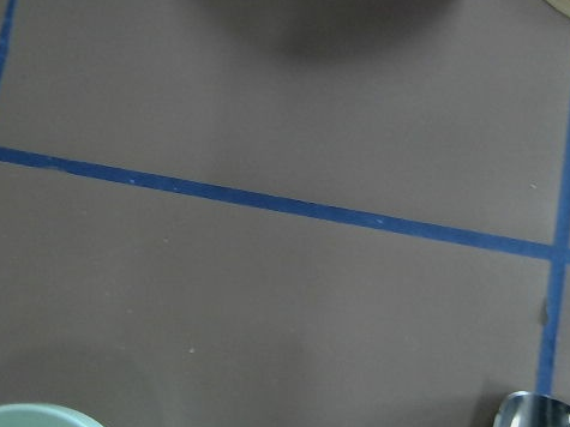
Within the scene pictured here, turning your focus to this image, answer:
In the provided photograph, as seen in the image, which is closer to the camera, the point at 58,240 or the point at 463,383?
the point at 463,383

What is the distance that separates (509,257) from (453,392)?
0.312ft

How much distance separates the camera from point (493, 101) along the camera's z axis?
0.374 meters

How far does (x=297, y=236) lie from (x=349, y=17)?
159mm

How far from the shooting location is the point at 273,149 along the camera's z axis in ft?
1.247

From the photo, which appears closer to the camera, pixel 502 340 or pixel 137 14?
pixel 502 340

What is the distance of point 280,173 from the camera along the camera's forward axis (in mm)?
378

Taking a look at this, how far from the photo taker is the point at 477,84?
37.6 centimetres

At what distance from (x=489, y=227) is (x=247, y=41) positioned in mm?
209

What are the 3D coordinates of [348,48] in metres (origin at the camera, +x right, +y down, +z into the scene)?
(0.045, -0.116, 0.384)

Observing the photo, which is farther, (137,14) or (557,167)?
(137,14)

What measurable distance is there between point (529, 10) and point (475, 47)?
4.7 centimetres

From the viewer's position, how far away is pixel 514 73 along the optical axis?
375 mm

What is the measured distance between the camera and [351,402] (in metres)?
0.359

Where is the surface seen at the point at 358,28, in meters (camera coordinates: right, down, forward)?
(0.051, -0.130, 0.386)

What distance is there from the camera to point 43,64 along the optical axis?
397 mm

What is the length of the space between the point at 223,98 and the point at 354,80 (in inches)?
3.62

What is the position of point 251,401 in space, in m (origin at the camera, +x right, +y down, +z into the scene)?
(-0.022, 0.121, 0.363)

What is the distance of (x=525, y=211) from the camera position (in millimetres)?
365

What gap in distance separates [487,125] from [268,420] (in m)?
0.244

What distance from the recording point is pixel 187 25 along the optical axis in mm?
393
